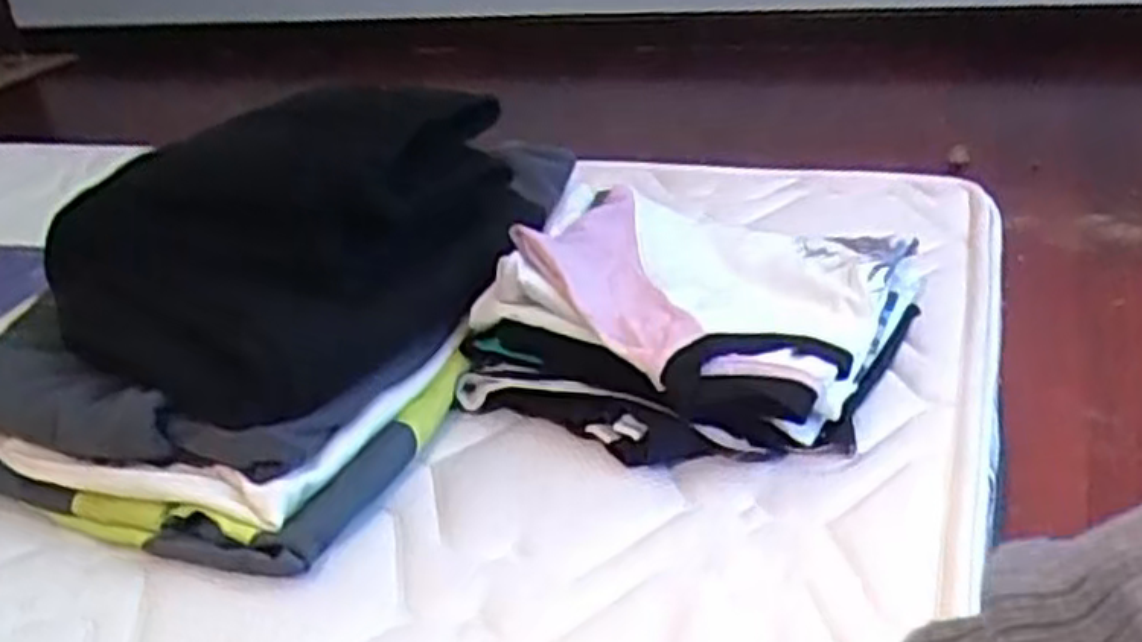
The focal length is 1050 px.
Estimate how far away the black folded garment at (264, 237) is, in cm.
69.4
